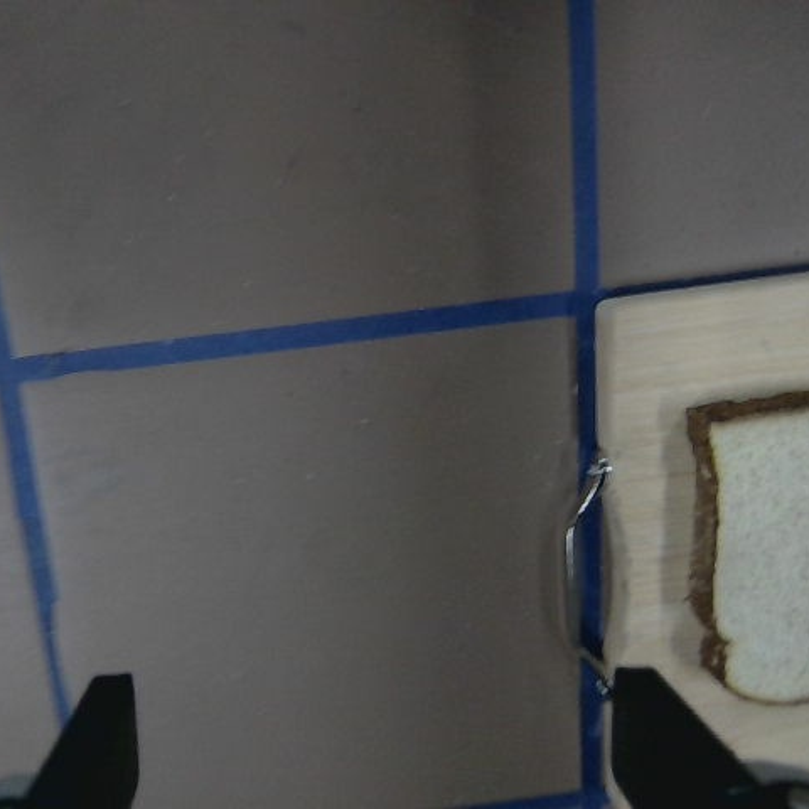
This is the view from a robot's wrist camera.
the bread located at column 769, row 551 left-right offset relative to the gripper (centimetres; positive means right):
+17.6
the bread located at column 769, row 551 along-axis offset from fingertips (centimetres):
16.0
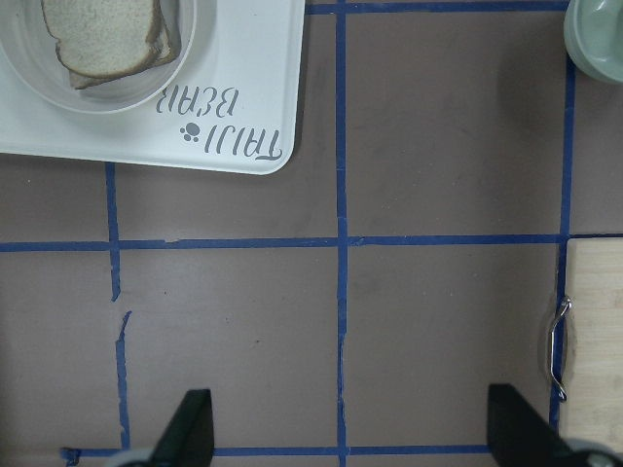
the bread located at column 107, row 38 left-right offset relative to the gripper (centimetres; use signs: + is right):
-20.6
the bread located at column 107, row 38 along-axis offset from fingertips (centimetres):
28.9
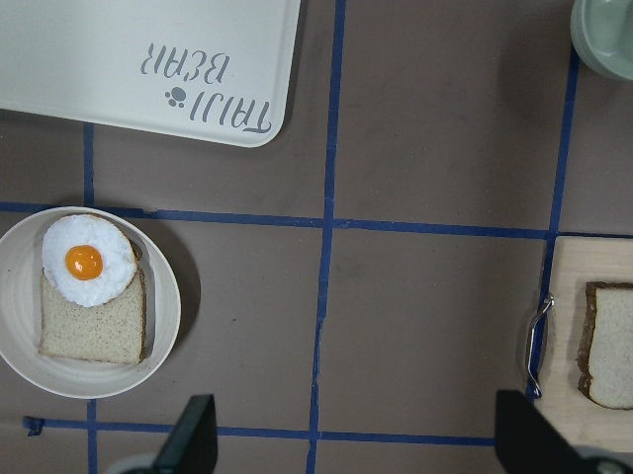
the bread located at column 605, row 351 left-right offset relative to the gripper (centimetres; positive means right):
+28.6
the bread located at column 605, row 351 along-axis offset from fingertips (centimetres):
30.9
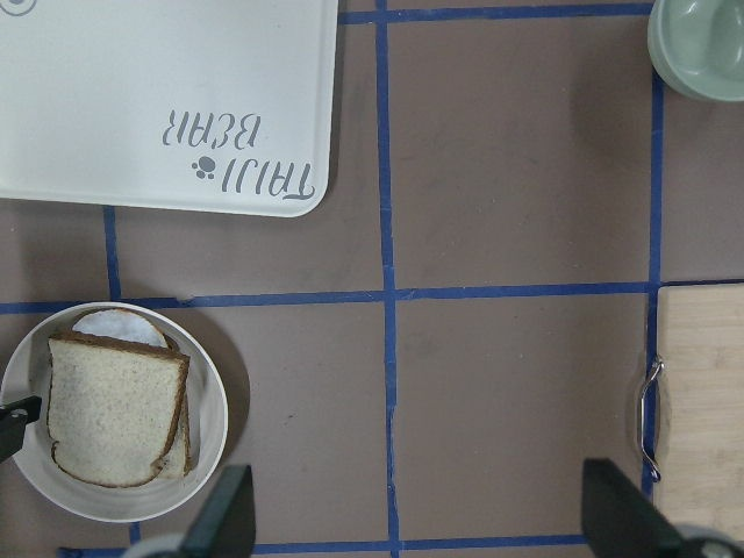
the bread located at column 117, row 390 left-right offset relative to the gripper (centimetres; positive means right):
-22.8
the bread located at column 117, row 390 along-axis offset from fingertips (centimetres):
28.6
